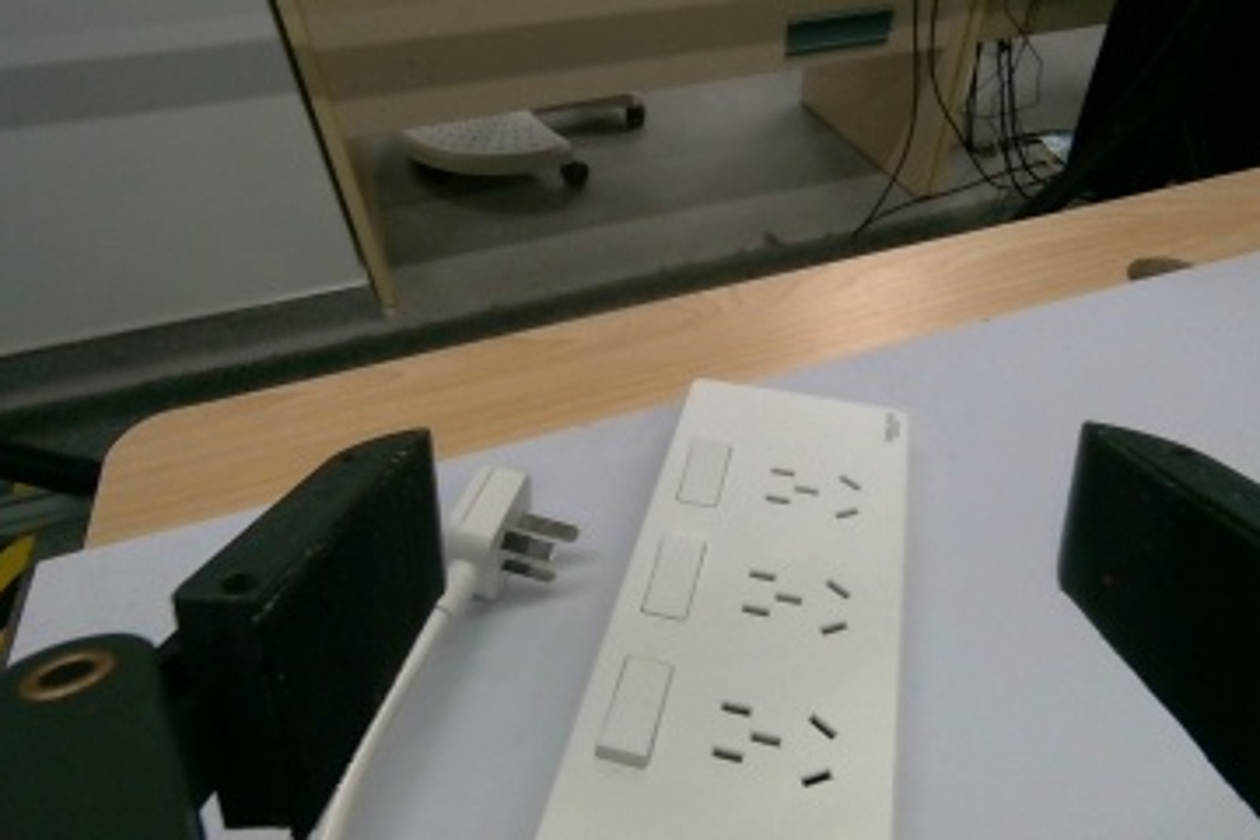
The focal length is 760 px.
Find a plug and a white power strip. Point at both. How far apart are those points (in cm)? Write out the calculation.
Plug: pixel (502, 537), depth ≈ 24.7 cm
White power strip: pixel (733, 740), depth ≈ 20.1 cm
Offset in the image plane ≈ 8.5 cm
Depth offset = 24.7 - 20.1 = 4.6 cm
Distance = √(offset in the image plane² + depth offset²) = √(8.5² + 4.6²) = 9.7 cm
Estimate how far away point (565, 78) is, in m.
1.269
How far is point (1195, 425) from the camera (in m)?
0.318
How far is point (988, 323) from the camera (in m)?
0.368
